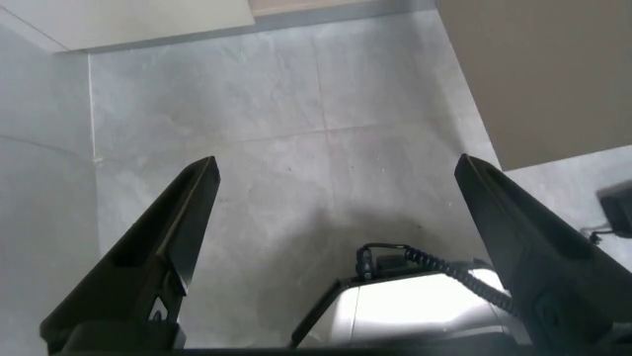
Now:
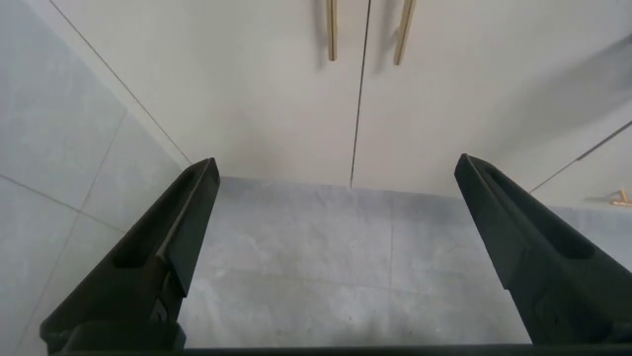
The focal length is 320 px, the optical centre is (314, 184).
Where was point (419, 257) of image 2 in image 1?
[351, 91]
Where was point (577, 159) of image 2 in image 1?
out of view
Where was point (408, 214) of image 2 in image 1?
[332, 47]
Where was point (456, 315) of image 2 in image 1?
[396, 140]
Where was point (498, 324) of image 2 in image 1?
[438, 139]
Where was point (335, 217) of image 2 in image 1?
[252, 69]
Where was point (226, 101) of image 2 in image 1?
out of view
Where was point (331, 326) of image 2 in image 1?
[272, 182]
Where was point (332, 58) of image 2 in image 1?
out of view
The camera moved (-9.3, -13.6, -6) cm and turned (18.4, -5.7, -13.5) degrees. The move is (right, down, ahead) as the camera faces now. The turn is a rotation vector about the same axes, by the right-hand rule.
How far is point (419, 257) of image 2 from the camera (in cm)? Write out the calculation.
Same point in image 1: (351, 91)
Lens distortion: small
Without the rotation = (351, 91) rotated by (-18.4, 5.7, 13.5) degrees = (390, 209)
Disparity in y = 209 − 257 = -48 px
Pixels from centre = 209 − 184 = 25 px
Depth = (focal length × move down − pixels from centre × move ahead) / disparity = (320 × (-13.6) − 25 × (-6)) / (-48) = (-4352 − (-150)) / (-48) = -4202 / (-48) = 87.5 cm
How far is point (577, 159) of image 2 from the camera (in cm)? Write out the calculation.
Same point in image 1: out of view, so can't triangulate
Depth by eye ≈ 60.0 cm
